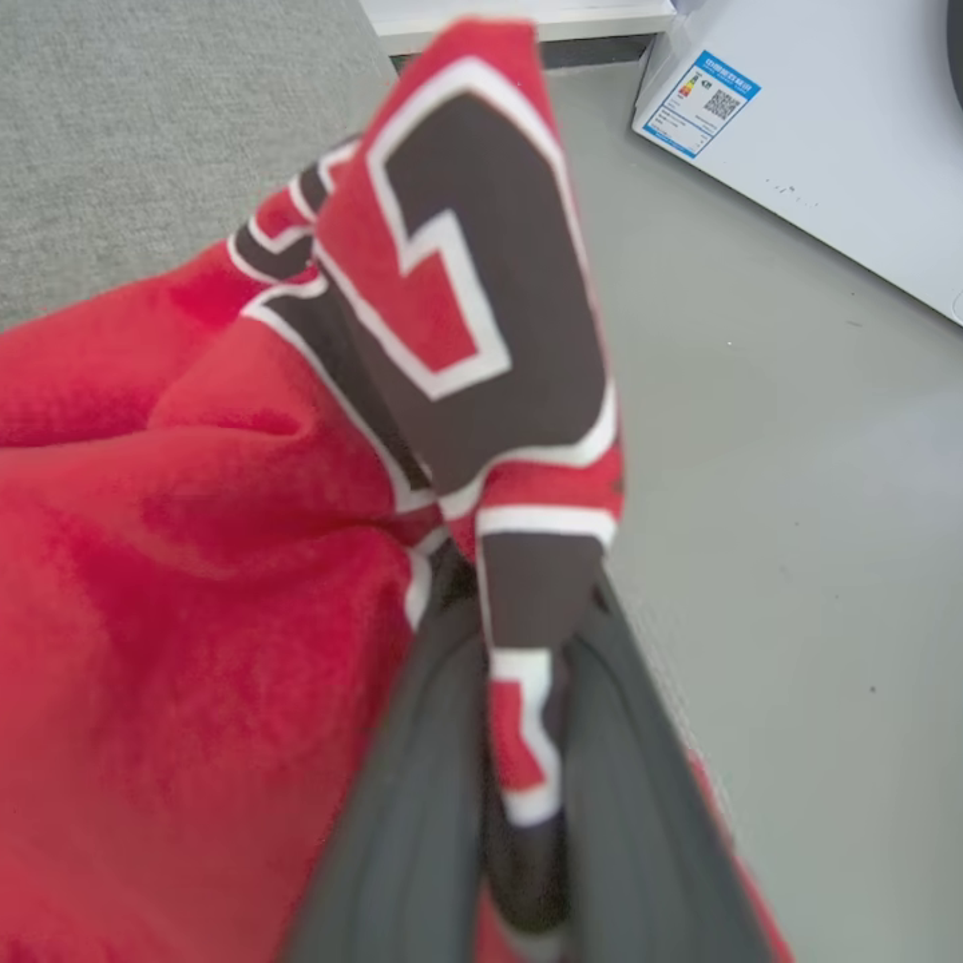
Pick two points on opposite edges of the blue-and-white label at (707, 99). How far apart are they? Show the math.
True size ≈ 9.5 cm
Edge pixels: (672, 146), (732, 68)
Size in pixels = sqrt((732 - 672)^2 + (146 - 68)^2) = 98 px
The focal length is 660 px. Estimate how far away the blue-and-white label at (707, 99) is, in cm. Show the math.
Depth = focal length * true size / size in pixels = 660 * 9.5 / 98 = 64.0 cm
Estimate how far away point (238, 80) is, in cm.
19.2
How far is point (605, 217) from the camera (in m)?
0.711
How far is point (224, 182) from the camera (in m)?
0.178
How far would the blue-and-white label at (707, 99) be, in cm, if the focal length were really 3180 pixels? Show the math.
Depth = focal length * true size / size in pixels = 3180 * 9.5 / 98 = 308.3 cm
